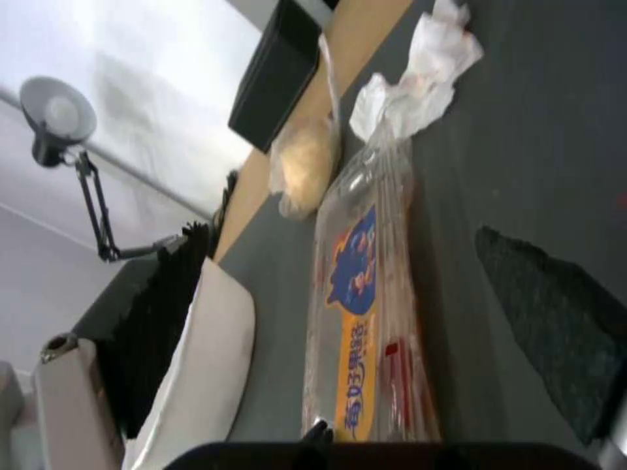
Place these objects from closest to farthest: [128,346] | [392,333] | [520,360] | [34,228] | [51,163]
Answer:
[128,346] < [520,360] < [392,333] < [51,163] < [34,228]

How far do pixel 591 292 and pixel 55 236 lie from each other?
1.448 metres

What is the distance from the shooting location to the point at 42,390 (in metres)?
0.061

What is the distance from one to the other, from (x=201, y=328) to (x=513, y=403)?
309 mm

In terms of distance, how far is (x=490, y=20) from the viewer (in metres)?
0.237

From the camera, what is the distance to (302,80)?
59.8 centimetres

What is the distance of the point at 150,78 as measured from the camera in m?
0.777

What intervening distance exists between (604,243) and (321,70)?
1.604 feet

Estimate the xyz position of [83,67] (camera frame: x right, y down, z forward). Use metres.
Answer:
(-0.562, -0.308, 0.775)

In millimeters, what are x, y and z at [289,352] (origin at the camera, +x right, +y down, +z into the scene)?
(-24, 91, 329)

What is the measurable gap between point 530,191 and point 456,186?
49mm

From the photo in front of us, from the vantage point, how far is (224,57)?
0.723 metres

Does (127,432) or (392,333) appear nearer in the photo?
(127,432)

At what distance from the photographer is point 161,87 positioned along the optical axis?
79.0 cm

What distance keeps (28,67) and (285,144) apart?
2.739ft

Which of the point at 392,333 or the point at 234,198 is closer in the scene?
the point at 392,333

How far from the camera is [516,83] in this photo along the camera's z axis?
200 millimetres

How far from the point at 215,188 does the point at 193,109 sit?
227 mm

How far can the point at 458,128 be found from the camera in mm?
229

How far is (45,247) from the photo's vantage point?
3.602ft

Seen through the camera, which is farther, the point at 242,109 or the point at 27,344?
the point at 27,344

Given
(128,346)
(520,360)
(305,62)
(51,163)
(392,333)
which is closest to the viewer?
(128,346)

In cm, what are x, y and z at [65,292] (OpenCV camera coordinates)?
(-84.1, 14.9, 107.3)
